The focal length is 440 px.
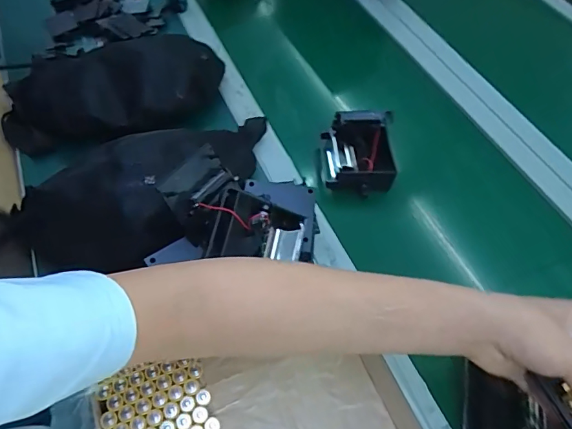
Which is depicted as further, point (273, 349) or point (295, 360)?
point (295, 360)

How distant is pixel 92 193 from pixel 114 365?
0.758 ft

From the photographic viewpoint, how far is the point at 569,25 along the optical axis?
884mm

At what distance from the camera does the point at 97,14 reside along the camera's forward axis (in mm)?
770

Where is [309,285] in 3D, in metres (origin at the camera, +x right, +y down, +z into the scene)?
(0.018, 0.055, 0.341)

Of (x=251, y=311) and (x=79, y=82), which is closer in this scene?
(x=251, y=311)

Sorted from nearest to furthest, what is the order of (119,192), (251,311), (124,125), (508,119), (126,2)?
1. (251,311)
2. (119,192)
3. (124,125)
4. (508,119)
5. (126,2)

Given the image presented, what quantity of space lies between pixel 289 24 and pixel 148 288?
923 millimetres

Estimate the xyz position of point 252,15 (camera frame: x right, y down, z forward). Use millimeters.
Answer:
(-79, -460, 1002)

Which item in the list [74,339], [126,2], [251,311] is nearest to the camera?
[74,339]

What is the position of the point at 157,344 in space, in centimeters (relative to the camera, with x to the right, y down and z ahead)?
(-9.4, 9.5, 32.2)

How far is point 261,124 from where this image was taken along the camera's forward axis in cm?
61.8

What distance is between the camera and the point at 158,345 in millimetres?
323

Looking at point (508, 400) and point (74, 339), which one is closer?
point (74, 339)

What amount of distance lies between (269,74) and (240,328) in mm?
508

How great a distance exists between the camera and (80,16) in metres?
0.769

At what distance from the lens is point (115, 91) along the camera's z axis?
584 millimetres

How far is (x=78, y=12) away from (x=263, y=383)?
0.721 meters

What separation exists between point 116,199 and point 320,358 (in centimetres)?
26.2

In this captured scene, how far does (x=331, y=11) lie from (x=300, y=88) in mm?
365

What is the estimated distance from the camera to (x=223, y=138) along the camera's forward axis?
0.539 metres

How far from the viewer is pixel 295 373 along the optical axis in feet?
1.445

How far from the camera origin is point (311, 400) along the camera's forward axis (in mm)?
431
